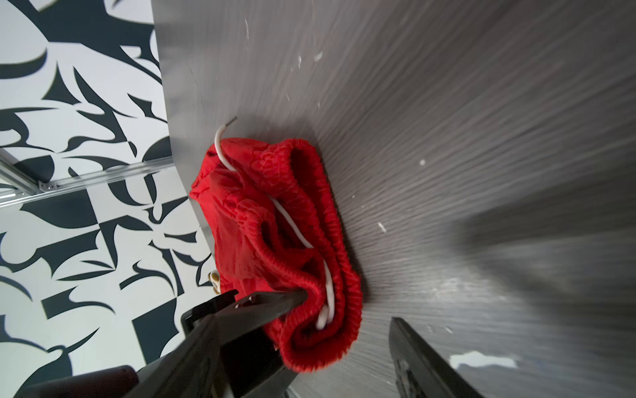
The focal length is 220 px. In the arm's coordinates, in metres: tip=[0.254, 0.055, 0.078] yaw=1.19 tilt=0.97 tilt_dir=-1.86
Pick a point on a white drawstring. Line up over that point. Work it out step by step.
White drawstring: pixel (325, 317)
Going straight down, the gripper lands at: (395, 260)
Gap right in the picture: about -0.022 m
Gap up in the picture: about -0.051 m
Picture right, in the arm's axes = (cos(yaw), sin(yaw)) = (cos(1.19), sin(1.19)) = (0.372, 0.928)
Picture up, in the arm's axes = (-sin(yaw), cos(yaw)) = (-0.928, 0.372)
Move = gap right * picture right + gap up * picture up = -0.022 * (0.372, 0.928) + (-0.051) * (-0.928, 0.372) = (0.039, -0.039) m
New position = tip + move = (0.254, 0.055) + (0.039, -0.039) = (0.293, 0.016) m
Distance to move = sqrt(0.039^2 + (-0.039)^2) = 0.055 m
Lined up before the move (within 0.02 m)? 0.055 >= 0.02, so no
